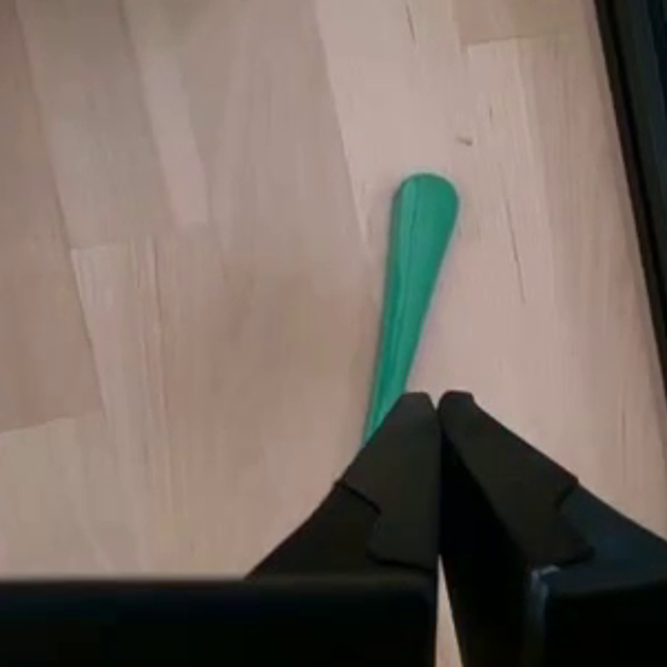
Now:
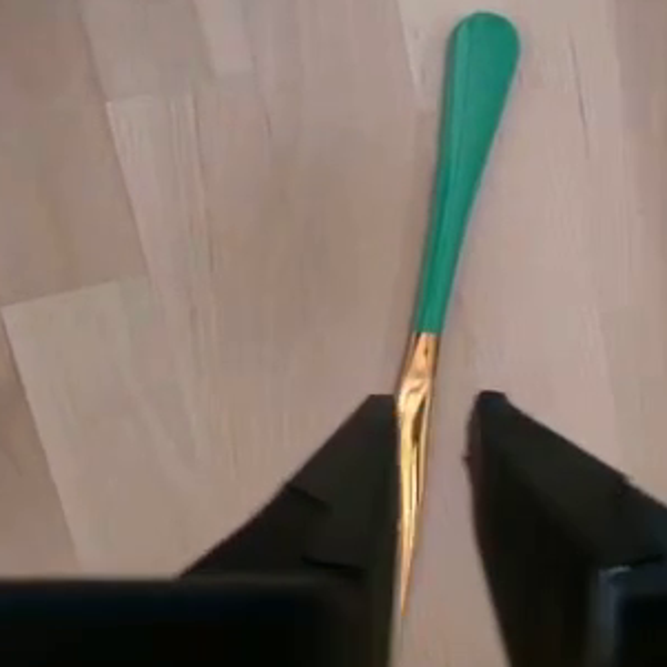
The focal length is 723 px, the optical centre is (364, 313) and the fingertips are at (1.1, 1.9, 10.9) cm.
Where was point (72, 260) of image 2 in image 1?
[30, 397]
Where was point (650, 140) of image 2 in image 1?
[579, 287]
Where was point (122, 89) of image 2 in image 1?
[88, 239]
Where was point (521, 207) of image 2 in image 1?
[462, 350]
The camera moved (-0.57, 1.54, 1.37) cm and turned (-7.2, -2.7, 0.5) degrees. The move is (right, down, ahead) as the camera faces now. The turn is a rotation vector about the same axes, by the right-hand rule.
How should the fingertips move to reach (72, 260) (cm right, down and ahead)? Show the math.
Match in image 1: (30, 397)
Lens distortion: small
With the camera's turn undone = (30, 397) rotated by (7.2, 2.7, -0.5) degrees = (73, 308)
Disparity in y = 308 - 260 = 48 px
Pixels from centre = 308 - 313 = -5 px
Depth = (focal length · move down - pixels from centre · move ahead) / disparity = (723 · 1.54 - (-5) · 1.37) / 48 = (1113.42 - (-6.85)) / 48 = 1120.27 / 48 = 23.3 cm
Right of the camera = (x - centre x) · depth / focal length = (72 - 364) · 23.3 / 723 = -9.4 cm
Down from the camera = (y - centre y) · depth / focal length = (260 - 313) · 23.3 / 723 = -1.7 cm
From the fingertips = (right, down, depth) - fingertips = (-9.4, -1.7, 23.3) - (1.1, 1.9, 10.9) = (-10.5, -3.6, 12.4) cm
Is that point where the fingertips would close? no
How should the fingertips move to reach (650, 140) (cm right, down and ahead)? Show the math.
Match in image 1: (579, 287)
Lens distortion: small
With the camera's turn undone = (579, 287) rotated by (7.2, 2.7, -0.5) degrees = (619, 192)
Disparity in y = 192 - 140 = 52 px
Pixels from centre = 192 - 313 = -121 px
Depth = (focal length · move down - pixels from centre · move ahead) / disparity = (723 · 1.54 - (-121) · 1.37) / 52 = (1113.42 - (-165.77)) / 52 = 1279.19 / 52 = 24.6 cm
Right of the camera = (x - centre x) · depth / focal length = (650 - 364) · 24.6 / 723 = 9.7 cm
Down from the camera = (y - centre y) · depth / focal length = (140 - 313) · 24.6 / 723 = -5.9 cm
From the fingertips = (right, down, depth) - fingertips = (9.7, -5.9, 24.6) - (1.1, 1.9, 10.9) = (8.6, -7.8, 13.7) cm
Is that point where the fingertips would close? no
